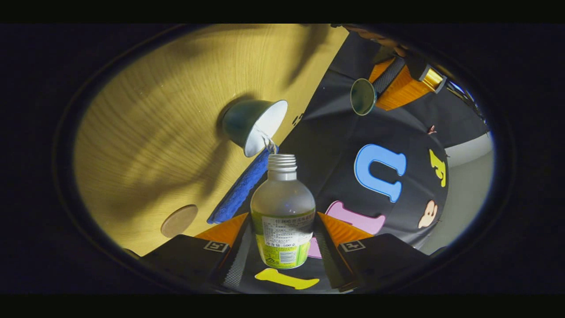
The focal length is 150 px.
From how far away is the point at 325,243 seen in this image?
86 mm

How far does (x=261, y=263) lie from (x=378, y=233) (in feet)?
1.70

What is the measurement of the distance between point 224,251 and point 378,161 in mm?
675

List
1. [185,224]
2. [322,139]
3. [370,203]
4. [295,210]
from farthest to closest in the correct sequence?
[322,139]
[370,203]
[185,224]
[295,210]

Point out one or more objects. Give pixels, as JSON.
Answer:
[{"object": "water bottle", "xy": [282, 212]}]

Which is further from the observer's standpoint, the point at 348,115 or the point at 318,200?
the point at 348,115

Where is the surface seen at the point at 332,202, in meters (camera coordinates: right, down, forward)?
(0.196, 0.184, 0.521)

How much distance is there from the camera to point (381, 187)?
0.50m

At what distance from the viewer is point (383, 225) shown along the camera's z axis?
0.44m

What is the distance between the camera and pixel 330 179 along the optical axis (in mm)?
561

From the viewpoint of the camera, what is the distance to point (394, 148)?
21.51 inches

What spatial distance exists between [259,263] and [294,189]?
22.00 inches

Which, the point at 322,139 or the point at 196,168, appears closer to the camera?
the point at 196,168

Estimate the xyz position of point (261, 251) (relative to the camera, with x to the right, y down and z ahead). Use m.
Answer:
(-0.026, 0.118, 0.133)

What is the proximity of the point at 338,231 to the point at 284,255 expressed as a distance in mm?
73

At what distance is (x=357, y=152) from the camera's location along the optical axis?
1.896 feet

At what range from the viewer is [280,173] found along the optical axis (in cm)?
12.6

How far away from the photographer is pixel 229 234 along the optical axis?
9.1 cm
